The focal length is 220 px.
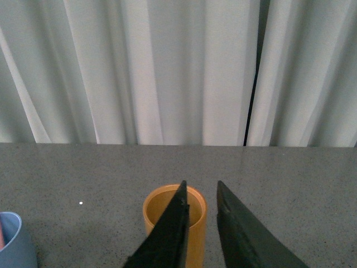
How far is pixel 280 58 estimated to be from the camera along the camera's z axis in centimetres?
50.9

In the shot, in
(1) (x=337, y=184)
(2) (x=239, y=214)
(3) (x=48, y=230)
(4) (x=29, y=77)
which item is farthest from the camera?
(4) (x=29, y=77)

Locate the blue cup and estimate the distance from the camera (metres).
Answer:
(14,242), 0.280 metres

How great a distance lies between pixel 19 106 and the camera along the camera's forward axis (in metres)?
0.63

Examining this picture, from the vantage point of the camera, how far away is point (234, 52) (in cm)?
50.2

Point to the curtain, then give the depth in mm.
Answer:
[254, 84], 586 mm

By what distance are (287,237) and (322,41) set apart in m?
0.42

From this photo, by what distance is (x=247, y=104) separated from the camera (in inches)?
23.33

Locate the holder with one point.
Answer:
(157, 214)

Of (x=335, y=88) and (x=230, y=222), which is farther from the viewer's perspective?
(x=335, y=88)

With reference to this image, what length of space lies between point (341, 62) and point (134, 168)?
57.8 cm

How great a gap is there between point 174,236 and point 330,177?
582 millimetres

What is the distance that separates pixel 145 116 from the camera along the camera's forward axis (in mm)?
609

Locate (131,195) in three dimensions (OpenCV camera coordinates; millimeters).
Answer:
(-101, 126, 476)

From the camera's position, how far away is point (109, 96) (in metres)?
0.58

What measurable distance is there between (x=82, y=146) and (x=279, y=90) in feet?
1.87

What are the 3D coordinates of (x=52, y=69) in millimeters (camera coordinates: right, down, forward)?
(-331, -178, 575)

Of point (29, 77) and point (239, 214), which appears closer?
point (239, 214)

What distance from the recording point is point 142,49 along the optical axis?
0.51 meters

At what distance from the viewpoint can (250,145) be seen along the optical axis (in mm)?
649
